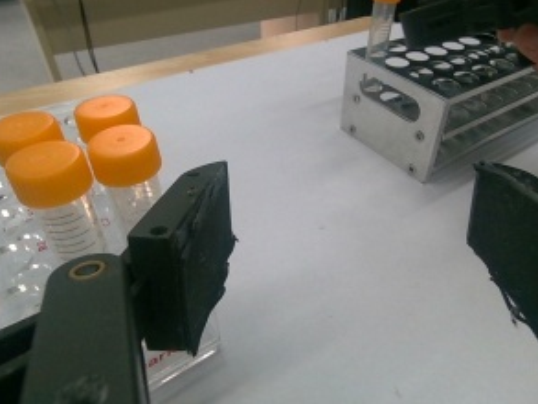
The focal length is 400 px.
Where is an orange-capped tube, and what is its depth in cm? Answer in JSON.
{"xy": [109, 111], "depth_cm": 14.0}
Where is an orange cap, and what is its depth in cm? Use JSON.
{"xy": [46, 169], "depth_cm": 11.3}
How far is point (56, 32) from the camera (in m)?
1.33
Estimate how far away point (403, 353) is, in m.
0.20
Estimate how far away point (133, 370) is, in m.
0.05
